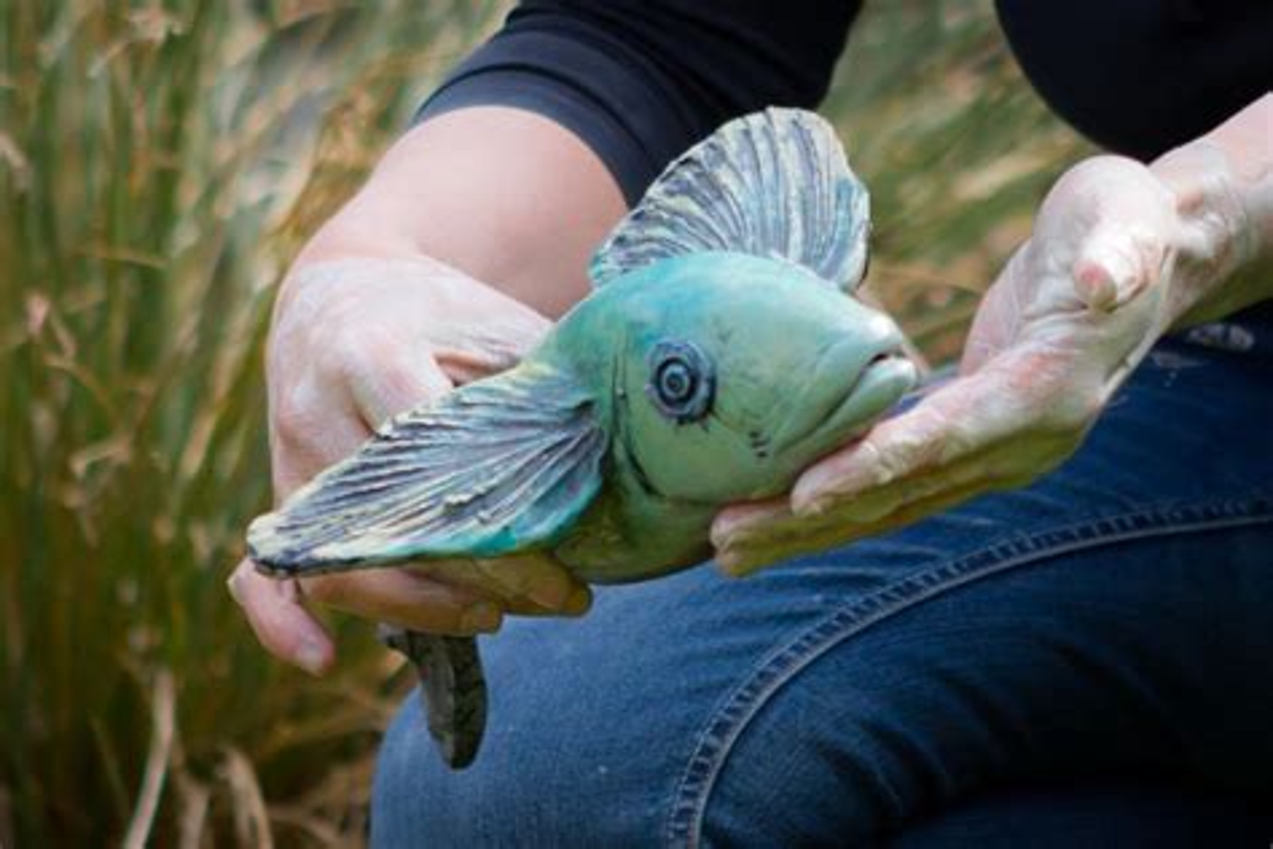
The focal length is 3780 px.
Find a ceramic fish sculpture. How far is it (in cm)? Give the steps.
Position in the image: (629, 401)
Edge pixels: (269, 573), (866, 213)
Span in pixels = sqrt((866 - 269)^2 + (573 - 213)^2) = 697 px
Physical span: about 21.0 cm
Distance from the camera = focal length * physical span / span in pixels = 3780 * 21.0 / 697 = 113.9 cm
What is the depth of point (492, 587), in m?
1.20
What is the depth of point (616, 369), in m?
1.14
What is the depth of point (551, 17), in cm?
150.1
